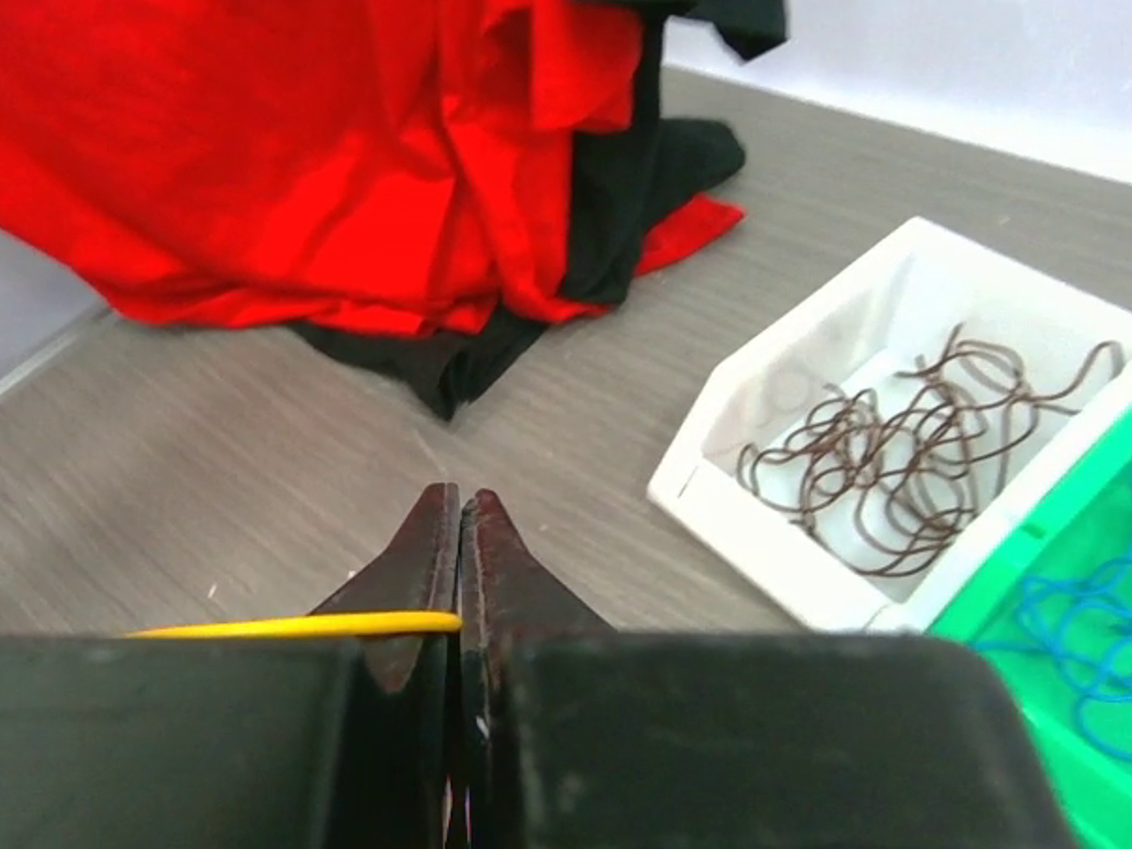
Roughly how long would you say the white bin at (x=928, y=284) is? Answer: 18.5 centimetres, roughly.
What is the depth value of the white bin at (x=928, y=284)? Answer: Close to 38.5 centimetres.
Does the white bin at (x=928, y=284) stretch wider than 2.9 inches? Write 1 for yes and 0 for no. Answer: 1
